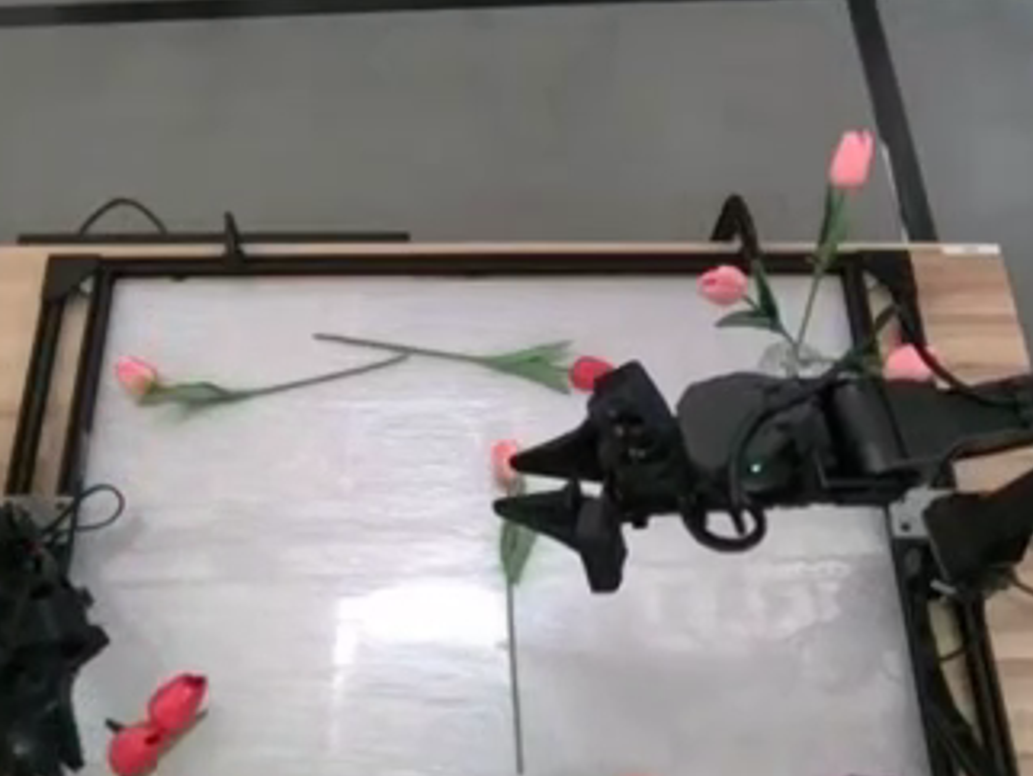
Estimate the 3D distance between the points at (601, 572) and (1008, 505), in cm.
42.4
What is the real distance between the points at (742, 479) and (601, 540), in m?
0.093
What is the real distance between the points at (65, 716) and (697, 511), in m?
0.510
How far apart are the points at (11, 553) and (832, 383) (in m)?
0.702
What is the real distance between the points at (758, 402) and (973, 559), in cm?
41.3
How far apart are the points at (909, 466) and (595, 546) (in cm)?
19.9
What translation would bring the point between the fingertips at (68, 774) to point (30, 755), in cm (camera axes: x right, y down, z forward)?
-2.2, -2.1, -1.7
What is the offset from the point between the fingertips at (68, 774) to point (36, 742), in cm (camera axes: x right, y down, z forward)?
-1.6, -3.1, -2.1
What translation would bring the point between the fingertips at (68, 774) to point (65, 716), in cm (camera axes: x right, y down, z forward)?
-0.8, -4.0, 1.6
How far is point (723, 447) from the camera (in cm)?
59.1
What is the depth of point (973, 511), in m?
0.888
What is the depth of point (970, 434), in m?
0.639
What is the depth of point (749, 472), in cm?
60.4
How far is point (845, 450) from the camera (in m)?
0.645
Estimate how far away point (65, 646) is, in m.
0.839
